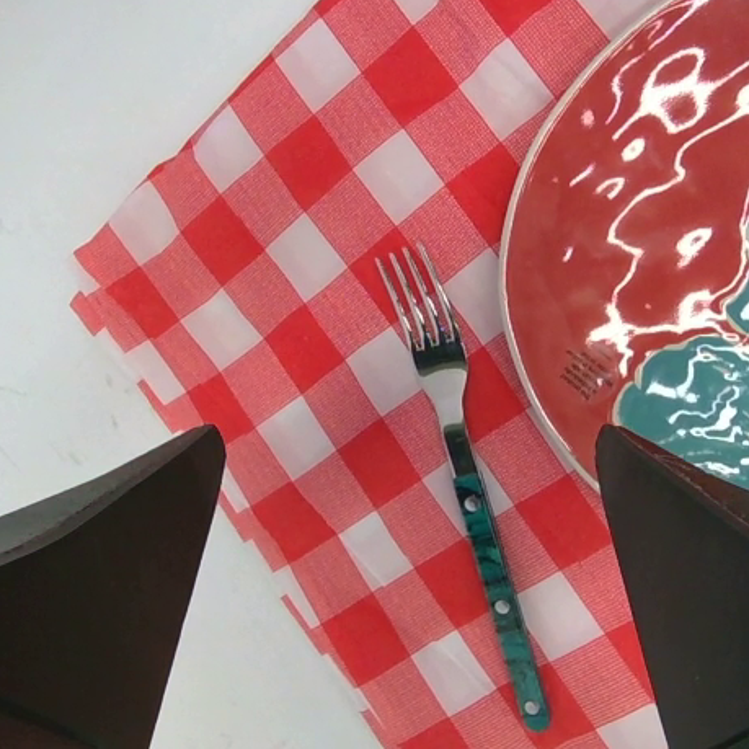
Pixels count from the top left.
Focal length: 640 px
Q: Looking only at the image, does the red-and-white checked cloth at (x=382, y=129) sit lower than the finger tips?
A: no
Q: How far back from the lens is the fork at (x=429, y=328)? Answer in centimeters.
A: 27.9
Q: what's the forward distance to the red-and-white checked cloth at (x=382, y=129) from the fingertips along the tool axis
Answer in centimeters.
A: 17.5
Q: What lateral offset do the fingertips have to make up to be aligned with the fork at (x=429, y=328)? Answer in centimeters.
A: 0.9 right
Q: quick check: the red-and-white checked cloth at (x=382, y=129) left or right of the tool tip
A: left
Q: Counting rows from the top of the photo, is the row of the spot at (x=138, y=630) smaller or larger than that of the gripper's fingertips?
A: larger
